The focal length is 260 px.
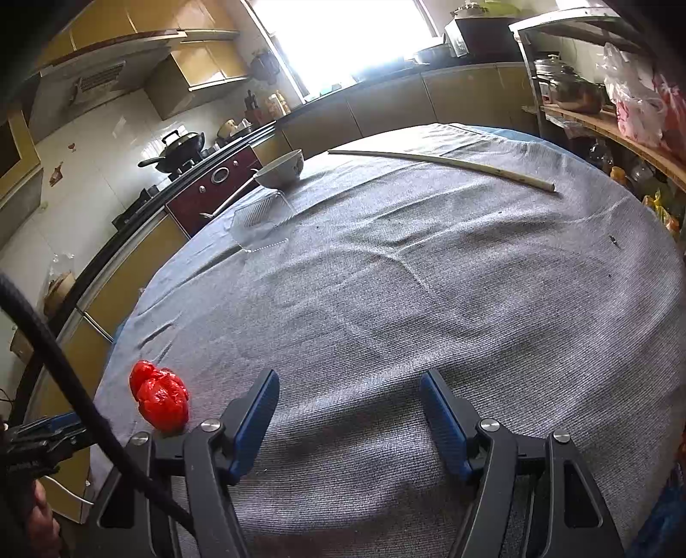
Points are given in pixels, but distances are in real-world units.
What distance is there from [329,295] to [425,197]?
146 millimetres

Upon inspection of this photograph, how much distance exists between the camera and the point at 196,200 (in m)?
0.765

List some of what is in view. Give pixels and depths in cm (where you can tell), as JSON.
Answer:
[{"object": "white bowl", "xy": [281, 170], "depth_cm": 45.4}, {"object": "clear plastic tray", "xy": [257, 219]}, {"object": "long thin stick", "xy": [443, 159], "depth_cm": 29.2}, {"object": "stove", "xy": [206, 189], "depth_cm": 80.5}]

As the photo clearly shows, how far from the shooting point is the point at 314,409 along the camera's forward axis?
13.8cm

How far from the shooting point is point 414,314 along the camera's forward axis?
15.8 centimetres

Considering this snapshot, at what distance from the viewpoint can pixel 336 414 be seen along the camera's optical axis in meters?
0.131

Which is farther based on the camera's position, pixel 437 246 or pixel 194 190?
pixel 194 190

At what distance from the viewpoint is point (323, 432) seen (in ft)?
0.416

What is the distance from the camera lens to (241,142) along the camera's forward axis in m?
0.994

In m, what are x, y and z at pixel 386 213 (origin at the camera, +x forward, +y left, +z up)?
(0.253, -0.040, 0.090)

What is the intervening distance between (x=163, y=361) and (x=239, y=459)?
262 millimetres

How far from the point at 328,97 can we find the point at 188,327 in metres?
1.433

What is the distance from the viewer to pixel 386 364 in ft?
0.465

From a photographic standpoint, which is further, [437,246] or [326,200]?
[326,200]

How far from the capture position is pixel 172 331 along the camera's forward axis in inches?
11.46

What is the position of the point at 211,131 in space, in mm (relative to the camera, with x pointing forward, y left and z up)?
(1430, 988, 1248)

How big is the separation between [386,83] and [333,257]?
1.355 metres

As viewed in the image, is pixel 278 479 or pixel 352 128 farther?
pixel 352 128
